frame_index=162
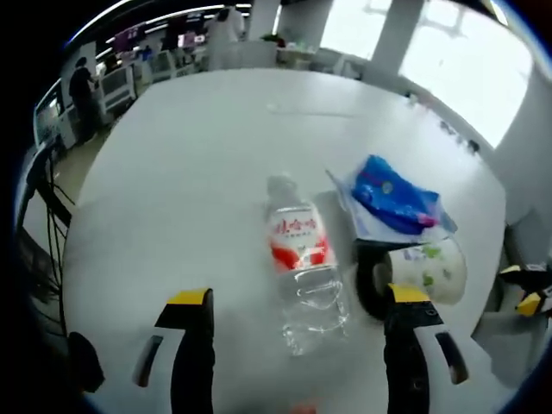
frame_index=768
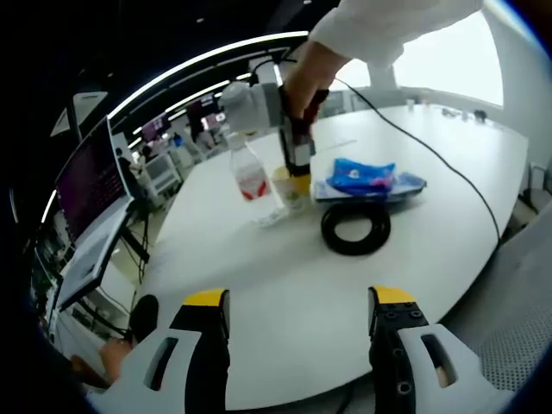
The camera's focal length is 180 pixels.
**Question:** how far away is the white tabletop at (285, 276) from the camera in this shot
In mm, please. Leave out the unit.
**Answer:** 246

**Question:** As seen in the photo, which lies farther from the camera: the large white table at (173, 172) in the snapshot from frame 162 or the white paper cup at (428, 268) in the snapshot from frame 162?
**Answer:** large white table

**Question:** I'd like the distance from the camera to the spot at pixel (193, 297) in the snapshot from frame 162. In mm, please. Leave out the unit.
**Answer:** 87

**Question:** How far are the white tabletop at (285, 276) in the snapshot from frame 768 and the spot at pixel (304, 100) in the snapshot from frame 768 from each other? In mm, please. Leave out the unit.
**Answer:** 238

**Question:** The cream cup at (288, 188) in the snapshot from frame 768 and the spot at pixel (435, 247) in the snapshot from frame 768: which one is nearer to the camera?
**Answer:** spot at pixel (435, 247) in the snapshot from frame 768

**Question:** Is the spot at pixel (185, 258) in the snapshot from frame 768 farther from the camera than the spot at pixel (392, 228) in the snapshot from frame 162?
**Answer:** Yep.

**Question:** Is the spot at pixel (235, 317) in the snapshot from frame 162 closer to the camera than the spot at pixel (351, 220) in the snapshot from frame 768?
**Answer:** Yep.

